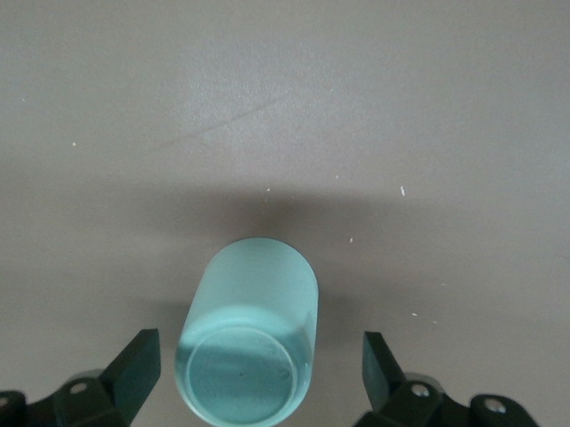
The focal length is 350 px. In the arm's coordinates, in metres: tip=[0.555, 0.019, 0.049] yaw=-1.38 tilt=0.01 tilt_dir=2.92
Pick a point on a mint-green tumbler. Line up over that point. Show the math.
Mint-green tumbler: at (246, 349)
Where the gripper would land: (264, 340)
Error right in the picture ≈ -0.005 m
Error up in the picture ≈ 0.012 m, after correcting for the viewing angle (in raw pixels, the point is below the landing spot)
Picture right, in the arm's axes = (cos(yaw), sin(yaw)) = (cos(-1.38), sin(-1.38)) = (0.190, -0.982)
Picture up, in the arm's axes = (-sin(yaw), cos(yaw)) = (0.982, 0.190)
Move = error right × picture right + error up × picture up = -0.005 × (0.190, -0.982) + 0.012 × (0.982, 0.190) = (0.011, 0.007) m
Goal = tip + move = (0.555, 0.019) + (0.011, 0.007) = (0.566, 0.026) m
Distance to move = √(0.011² + 0.007²) = 0.013 m
Lined up before moving (within 0.02 m)? 0.013 < 0.02, so yes
